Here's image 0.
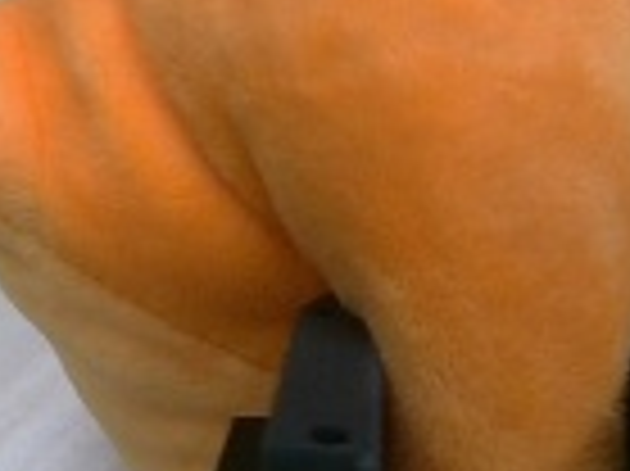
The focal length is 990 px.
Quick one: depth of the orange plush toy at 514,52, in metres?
0.079 metres
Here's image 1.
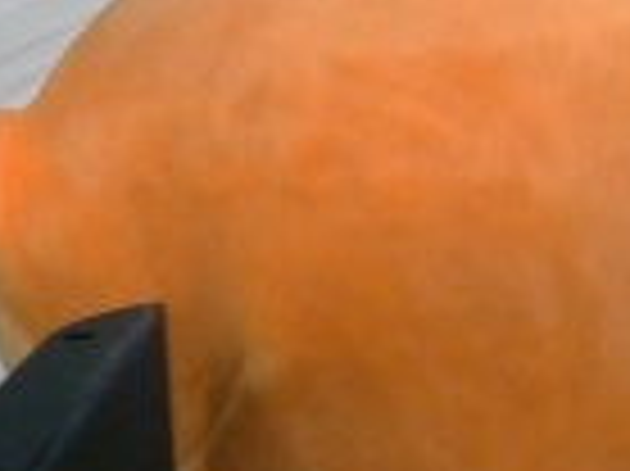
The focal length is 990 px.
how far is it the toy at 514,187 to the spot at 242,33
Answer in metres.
0.036 metres
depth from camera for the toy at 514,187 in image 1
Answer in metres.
0.098 metres
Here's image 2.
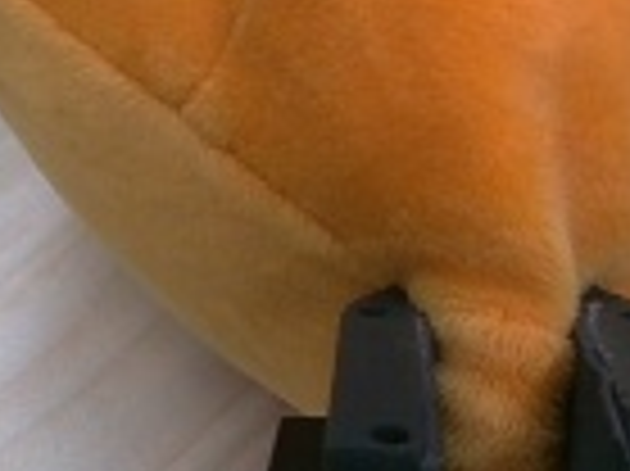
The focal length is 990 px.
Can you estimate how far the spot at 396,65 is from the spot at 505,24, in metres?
0.012 metres
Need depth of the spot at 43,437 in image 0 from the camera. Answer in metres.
0.167 metres
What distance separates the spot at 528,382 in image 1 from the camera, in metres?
0.096 metres
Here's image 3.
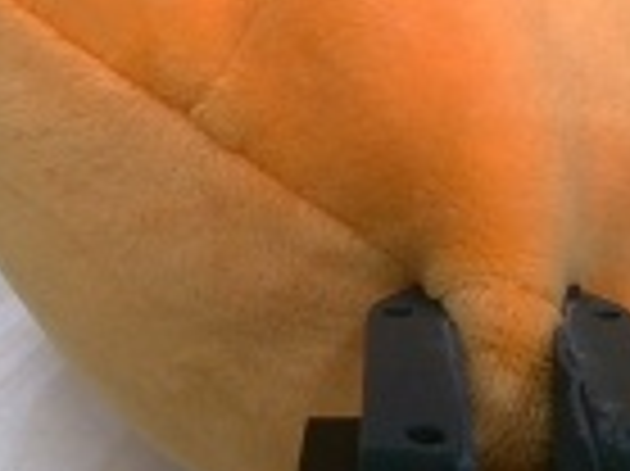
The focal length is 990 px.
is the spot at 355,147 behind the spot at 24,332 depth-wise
no
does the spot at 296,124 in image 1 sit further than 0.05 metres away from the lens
yes
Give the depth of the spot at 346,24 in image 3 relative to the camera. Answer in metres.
0.105 metres
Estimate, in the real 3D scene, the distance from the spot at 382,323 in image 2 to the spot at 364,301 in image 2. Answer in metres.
0.005 metres
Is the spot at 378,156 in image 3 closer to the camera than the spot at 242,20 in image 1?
yes
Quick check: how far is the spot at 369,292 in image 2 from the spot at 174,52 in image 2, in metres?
0.030 metres
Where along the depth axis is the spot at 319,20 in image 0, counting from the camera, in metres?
0.081 metres
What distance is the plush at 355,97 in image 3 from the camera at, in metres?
0.106 metres
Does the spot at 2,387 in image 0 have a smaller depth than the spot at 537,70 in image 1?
no
